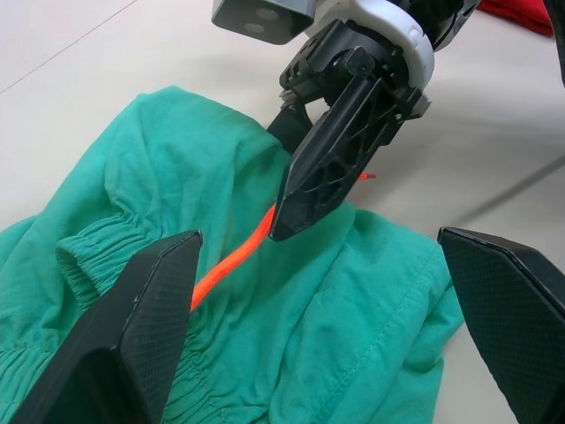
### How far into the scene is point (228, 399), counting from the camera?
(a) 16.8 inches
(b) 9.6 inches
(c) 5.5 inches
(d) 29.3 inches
(c)

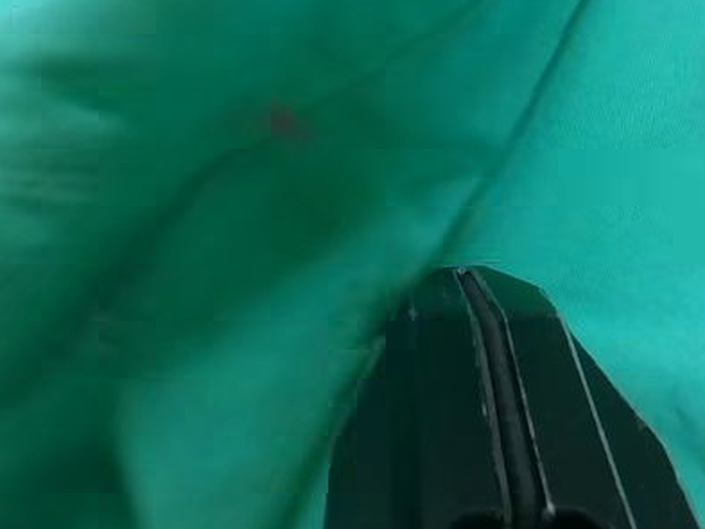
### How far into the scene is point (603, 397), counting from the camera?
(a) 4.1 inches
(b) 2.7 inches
(b)

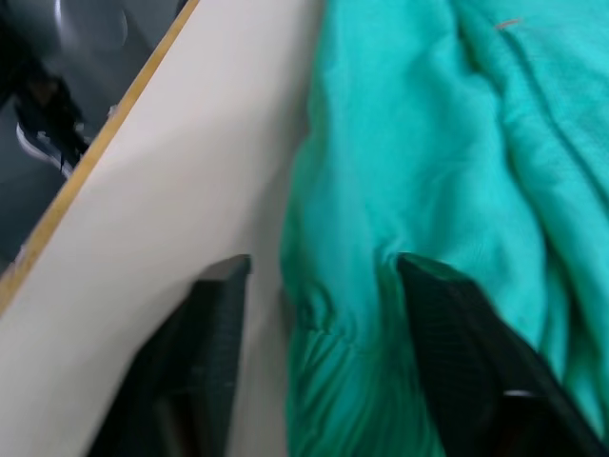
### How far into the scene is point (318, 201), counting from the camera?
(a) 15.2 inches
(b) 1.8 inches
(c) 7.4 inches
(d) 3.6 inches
(d)

